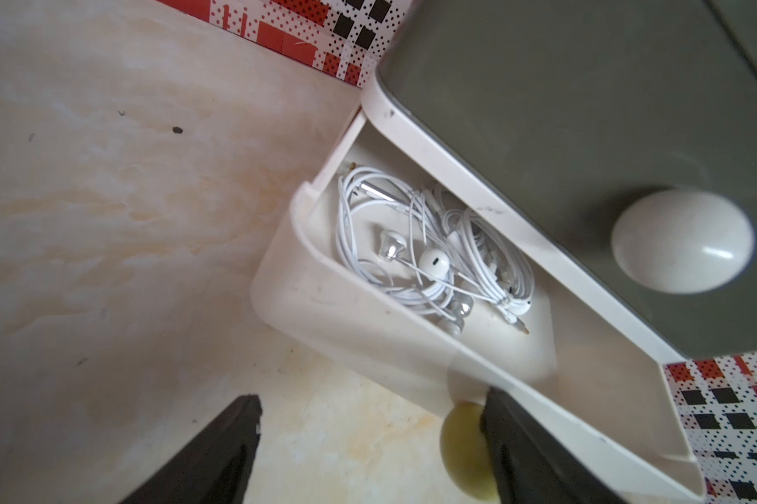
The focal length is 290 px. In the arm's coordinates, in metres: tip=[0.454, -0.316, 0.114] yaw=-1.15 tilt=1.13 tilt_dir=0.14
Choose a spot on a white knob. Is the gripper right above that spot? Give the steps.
White knob: pixel (684, 239)
Going straight down, the gripper lands at: (285, 424)
Error right in the image ≈ 0.051 m
Error up in the image ≈ 0.034 m
Image right, in the arm's axes = (cos(yaw), sin(yaw)) = (cos(-1.15), sin(-1.15)) = (0.408, -0.913)
Image up, in the arm's axes = (-sin(yaw), cos(yaw)) = (0.913, 0.408)
Move = error right * image right + error up * image up = 0.051 * (0.408, -0.913) + 0.034 * (0.913, 0.408) = (0.052, -0.033) m
Goal = tip + move = (0.454, -0.316) + (0.052, -0.033) = (0.506, -0.349) m
Length of the move = sqrt(0.052^2 + (-0.033)^2) = 0.062 m
Lined up (within 0.02 m)? 0.062 >= 0.02, so no
